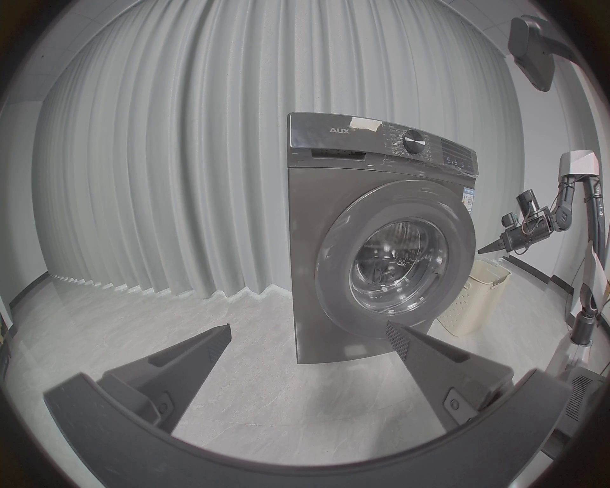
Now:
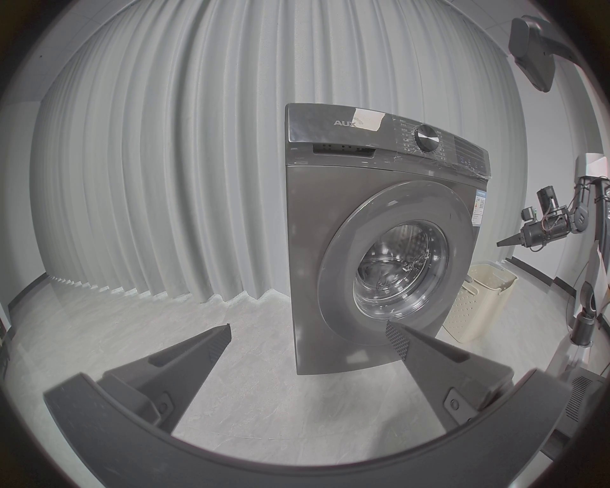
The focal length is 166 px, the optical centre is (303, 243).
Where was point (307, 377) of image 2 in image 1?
[306, 366]
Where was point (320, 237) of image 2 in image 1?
[318, 230]
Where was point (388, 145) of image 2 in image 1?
[377, 148]
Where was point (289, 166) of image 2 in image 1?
[290, 167]
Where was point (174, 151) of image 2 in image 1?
[180, 152]
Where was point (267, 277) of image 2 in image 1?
[268, 273]
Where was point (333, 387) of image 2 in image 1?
[332, 376]
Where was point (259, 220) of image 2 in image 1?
[261, 218]
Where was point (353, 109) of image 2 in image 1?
[348, 117]
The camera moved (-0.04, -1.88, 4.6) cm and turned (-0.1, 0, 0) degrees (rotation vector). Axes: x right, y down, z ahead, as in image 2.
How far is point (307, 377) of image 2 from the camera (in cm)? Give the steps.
Match in image 1: (306, 366)
Lens distortion: too large to triangulate
Estimated depth ≈ 54.3 cm
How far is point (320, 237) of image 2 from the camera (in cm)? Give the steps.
Match in image 1: (318, 230)
Lens distortion: small
With the camera's turn undone = (318, 230) rotated by (0.1, 0, 0) degrees = (318, 230)
Disparity in y = 230 − 237 = -7 px, too small to triangulate
Estimated depth ≈ 34.2 cm
